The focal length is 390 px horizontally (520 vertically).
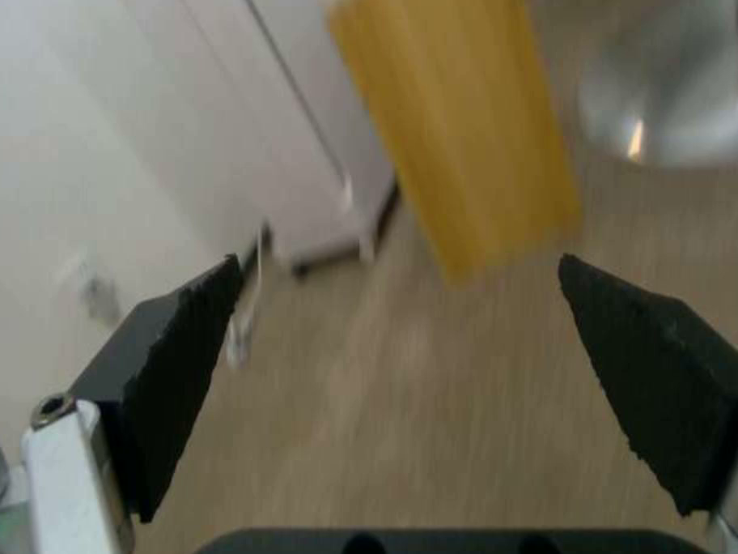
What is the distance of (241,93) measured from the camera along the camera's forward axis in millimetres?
831

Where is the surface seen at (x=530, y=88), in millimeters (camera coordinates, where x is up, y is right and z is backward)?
(205, 234, -563)

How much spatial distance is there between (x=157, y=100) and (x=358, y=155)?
64.8 centimetres

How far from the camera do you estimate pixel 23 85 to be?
2.902 feet

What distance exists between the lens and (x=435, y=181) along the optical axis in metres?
0.662

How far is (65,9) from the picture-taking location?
96.7cm

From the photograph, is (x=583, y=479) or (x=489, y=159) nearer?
(x=583, y=479)

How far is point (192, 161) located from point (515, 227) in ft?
3.208

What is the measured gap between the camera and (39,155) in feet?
2.937

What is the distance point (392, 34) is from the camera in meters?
0.554

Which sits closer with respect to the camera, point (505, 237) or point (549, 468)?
point (549, 468)

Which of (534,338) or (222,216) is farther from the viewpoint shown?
(222,216)

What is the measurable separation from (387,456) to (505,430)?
0.579ft

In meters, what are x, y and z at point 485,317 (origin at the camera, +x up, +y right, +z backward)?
(-0.047, 0.182, -0.614)

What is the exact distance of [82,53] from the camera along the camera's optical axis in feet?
3.232

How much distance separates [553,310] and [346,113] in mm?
570

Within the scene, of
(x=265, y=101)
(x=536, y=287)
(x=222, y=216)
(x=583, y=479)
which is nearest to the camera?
(x=583, y=479)

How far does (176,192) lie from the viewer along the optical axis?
1.148m

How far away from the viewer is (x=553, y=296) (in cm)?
56.3

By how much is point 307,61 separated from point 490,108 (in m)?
0.422

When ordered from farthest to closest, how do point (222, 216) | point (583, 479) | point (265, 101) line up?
point (222, 216) → point (265, 101) → point (583, 479)

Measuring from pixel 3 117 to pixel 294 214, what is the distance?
0.645m

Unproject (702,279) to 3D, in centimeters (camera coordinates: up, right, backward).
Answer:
(-0.3, 38.9, -45.1)
